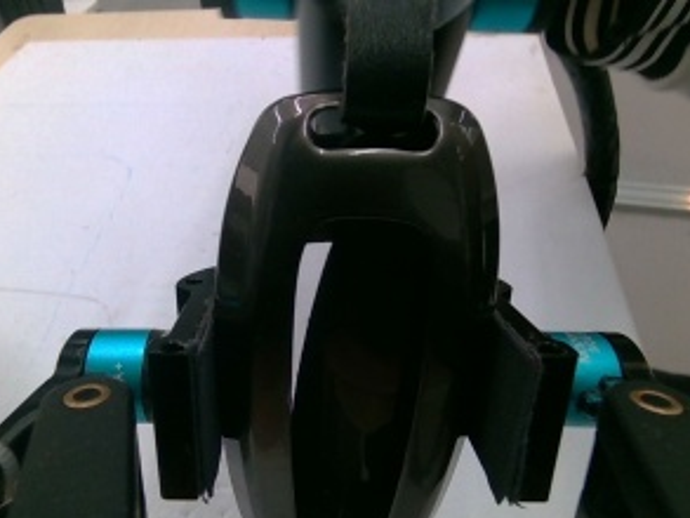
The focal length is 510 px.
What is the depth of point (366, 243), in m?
0.076
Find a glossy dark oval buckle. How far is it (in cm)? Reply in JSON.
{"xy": [260, 293], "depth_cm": 7.7}
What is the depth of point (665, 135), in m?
1.285
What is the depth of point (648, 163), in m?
1.222
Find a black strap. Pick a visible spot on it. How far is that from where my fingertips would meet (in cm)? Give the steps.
Where the fingertips would meet: at (331, 316), depth ≈ 11.4 cm
Black strap: at (389, 60), depth ≈ 7.0 cm
Ahead = object depth - fingertip depth = 7.0 - 11.4 = -4.4 cm
Right of the fingertips ≈ 0.4 cm
Down from the fingertips ≈ -3.8 cm
Total distance = √(ahead² + right² + down²) = √((-4.4)² + 0.4² + (-3.8)²) = 5.8 cm
